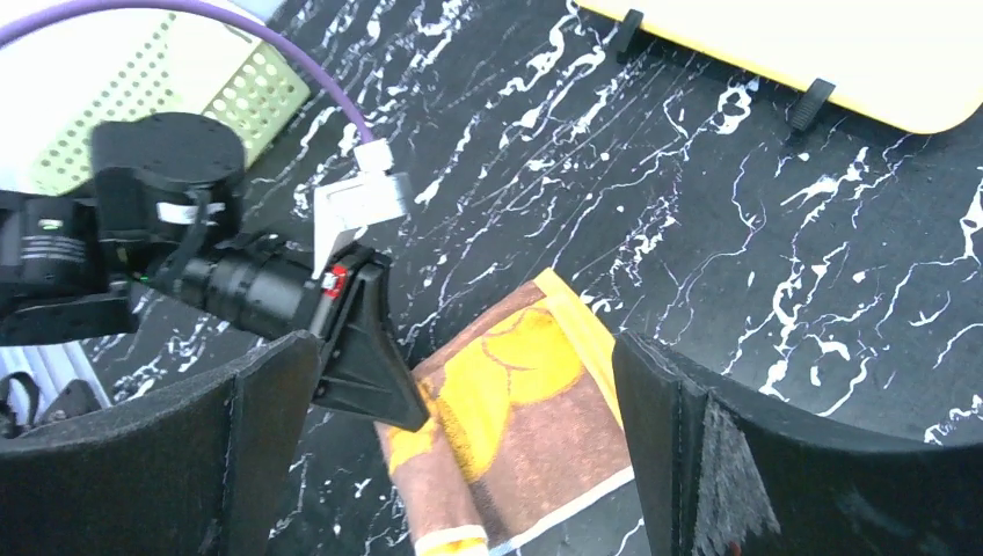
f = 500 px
Q1. whats the distance to the cloth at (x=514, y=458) from the gripper fingers
Measure in inches.
A1. 7.8 inches

Q2. Quick sanity check: is the white label at (x=172, y=213) closer than 17 inches to the end effector tips? (yes/no)
A2. yes

